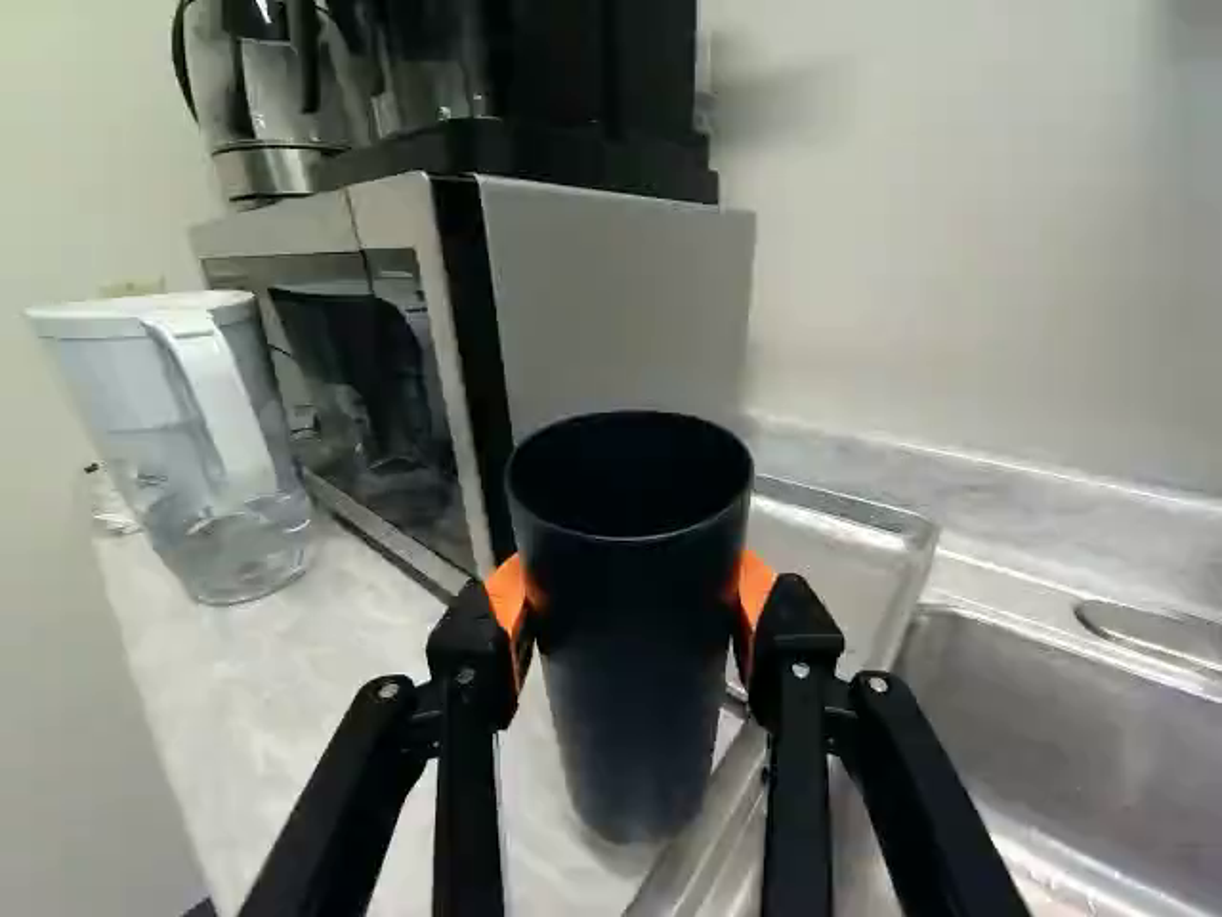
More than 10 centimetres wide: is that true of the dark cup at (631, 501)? Nope
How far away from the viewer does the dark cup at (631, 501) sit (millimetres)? 189 millimetres
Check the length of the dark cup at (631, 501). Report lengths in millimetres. 169 millimetres
